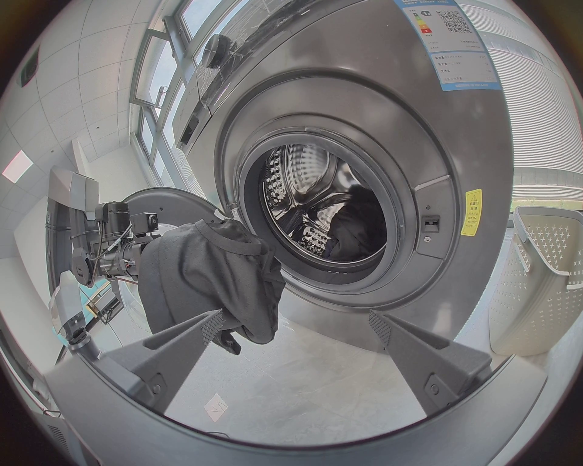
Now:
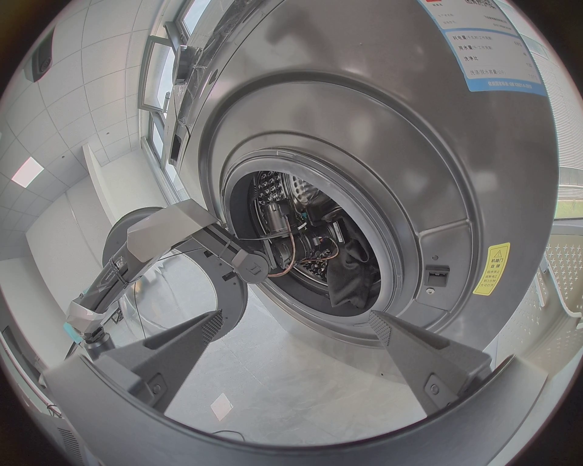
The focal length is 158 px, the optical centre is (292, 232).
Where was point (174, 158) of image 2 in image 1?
[184, 142]
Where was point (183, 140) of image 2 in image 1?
[201, 122]
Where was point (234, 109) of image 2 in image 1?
[266, 93]
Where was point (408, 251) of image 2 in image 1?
[407, 203]
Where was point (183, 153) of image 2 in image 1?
[198, 135]
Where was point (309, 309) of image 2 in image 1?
[315, 283]
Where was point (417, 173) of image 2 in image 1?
[410, 142]
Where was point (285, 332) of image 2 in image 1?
[285, 319]
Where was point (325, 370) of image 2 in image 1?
[327, 352]
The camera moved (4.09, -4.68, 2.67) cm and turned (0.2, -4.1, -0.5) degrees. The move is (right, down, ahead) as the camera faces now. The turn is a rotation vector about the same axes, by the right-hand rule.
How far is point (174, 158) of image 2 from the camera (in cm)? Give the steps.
Same point in image 1: (184, 142)
Lens distortion: too large to triangulate
Depth ≈ 30.8 cm
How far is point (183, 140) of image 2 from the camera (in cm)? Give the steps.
Same point in image 1: (201, 122)
Lens distortion: too large to triangulate
Depth ≈ 22.9 cm
